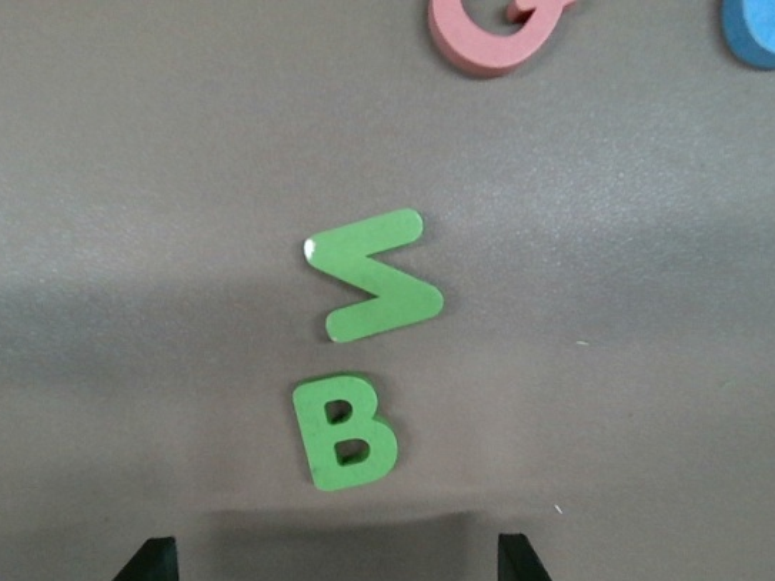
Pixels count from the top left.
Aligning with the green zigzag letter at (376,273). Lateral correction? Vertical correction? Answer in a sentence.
The offset is 1.1 centimeters right and 8.0 centimeters up.
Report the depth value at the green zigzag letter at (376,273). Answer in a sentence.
The green zigzag letter at (376,273) sits about 14.5 centimeters away.
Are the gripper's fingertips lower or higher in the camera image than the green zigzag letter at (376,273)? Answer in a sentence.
The gripper's fingertips are lower in the camera image.
